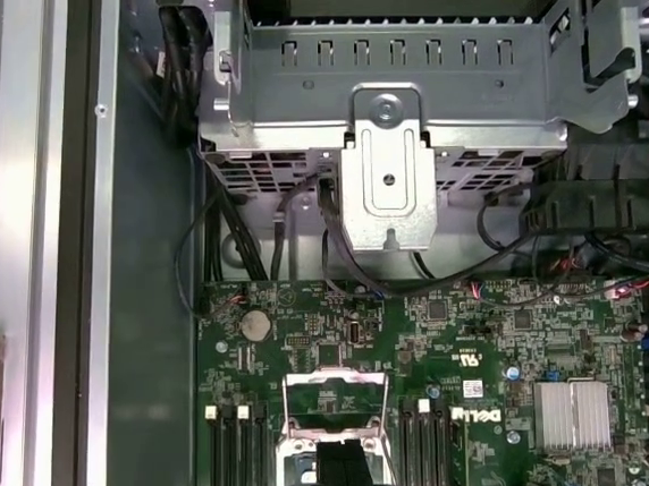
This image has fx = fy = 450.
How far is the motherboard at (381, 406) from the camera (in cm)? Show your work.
Actual size ~ 30.0 cm
Opposite edges: (197, 404), (643, 410)
Size in the image = sqrt((643 - 197)**2 + (410 - 404)**2) = 446 px
Depth = focal length * actual size / size in the image = 450 * 30.0 / 446 = 30.3 cm
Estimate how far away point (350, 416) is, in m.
0.300
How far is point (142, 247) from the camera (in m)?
0.198
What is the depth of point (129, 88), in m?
0.179
